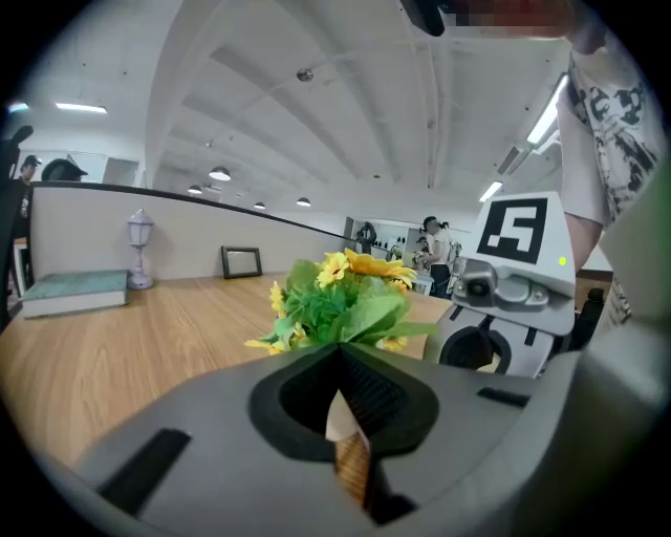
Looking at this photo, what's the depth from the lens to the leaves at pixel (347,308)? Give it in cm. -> Somewhere near 13.4 cm.
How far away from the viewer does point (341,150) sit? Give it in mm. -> 3782 mm, roughly.
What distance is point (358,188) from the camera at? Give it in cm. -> Looks like 542.4 cm.
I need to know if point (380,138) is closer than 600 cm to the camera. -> yes
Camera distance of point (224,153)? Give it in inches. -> 133.3 in, roughly.
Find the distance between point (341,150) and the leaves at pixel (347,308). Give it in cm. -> roughly 489.1 cm
